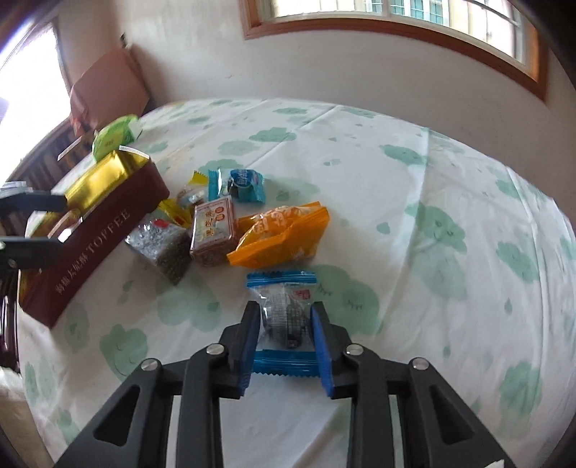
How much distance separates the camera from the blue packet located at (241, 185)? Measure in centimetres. 18 centimetres
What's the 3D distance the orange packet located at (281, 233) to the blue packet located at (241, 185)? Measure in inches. 3 inches
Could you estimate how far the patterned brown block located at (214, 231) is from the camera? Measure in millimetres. 147 millimetres
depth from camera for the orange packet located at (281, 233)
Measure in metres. 0.13 metres
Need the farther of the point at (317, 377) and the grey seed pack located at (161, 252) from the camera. the grey seed pack located at (161, 252)
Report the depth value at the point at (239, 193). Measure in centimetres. 19 centimetres
